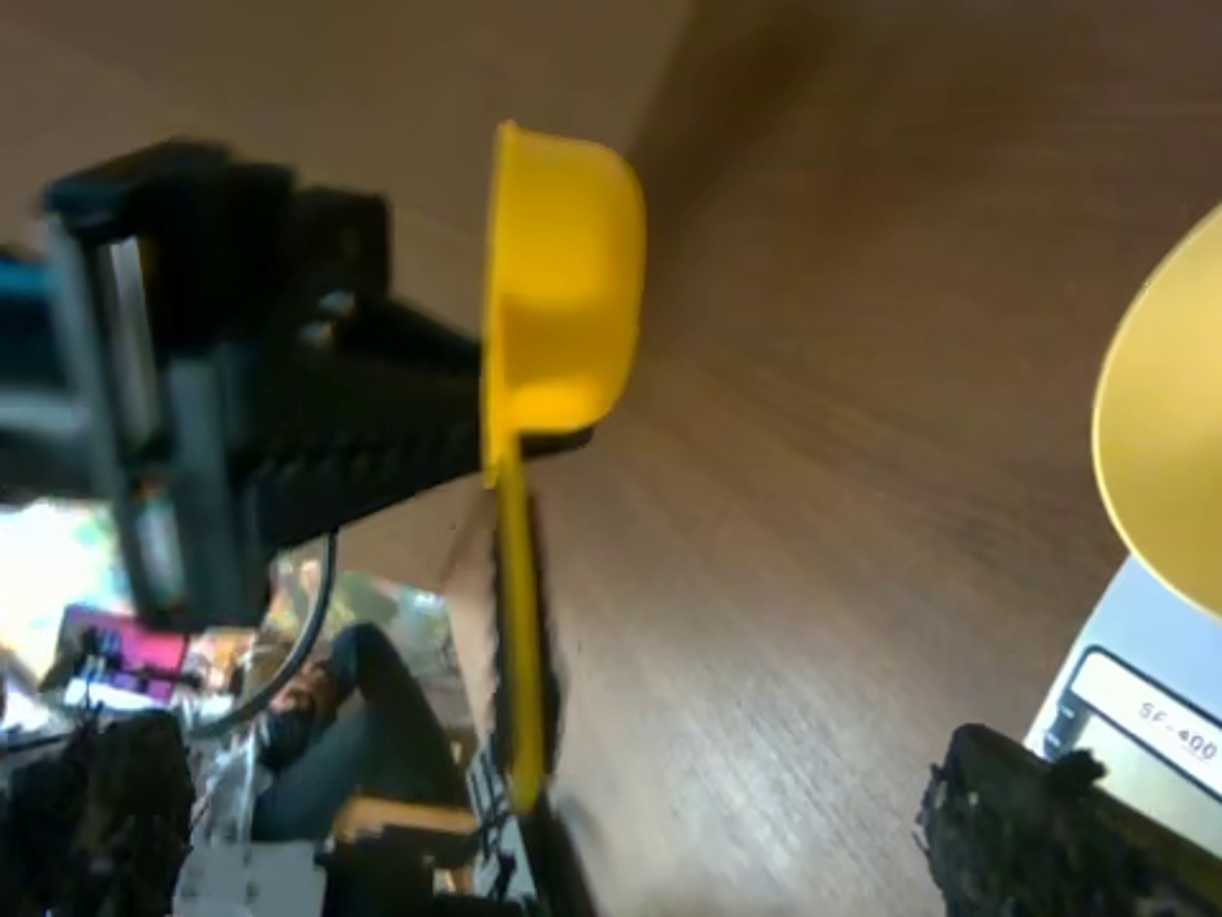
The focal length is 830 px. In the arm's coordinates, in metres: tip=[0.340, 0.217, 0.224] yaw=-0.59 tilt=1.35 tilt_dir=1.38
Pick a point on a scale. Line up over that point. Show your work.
Scale: pixel (1220, 691)
Spot straight below the gripper: right of the picture
Gap right in the picture ≈ -0.015 m
Gap up in the picture ≈ 0.061 m
Picture right, in the arm's axes = (cos(yaw), sin(yaw)) = (cos(-0.59), sin(-0.59)) = (0.831, -0.556)
Picture up, in the arm's axes = (-sin(yaw), cos(yaw)) = (0.556, 0.831)
Move = gap right × picture right + gap up × picture up = -0.015 × (0.831, -0.556) + 0.061 × (0.556, 0.831) = (0.021, 0.059) m
Target = tip + move = (0.340, 0.217) + (0.021, 0.059) = (0.361, 0.276) m
Distance to move = √(0.021² + 0.059²) = 0.063 m
Already lined up (within 0.02 m)? 0.063 ≥ 0.02, so no
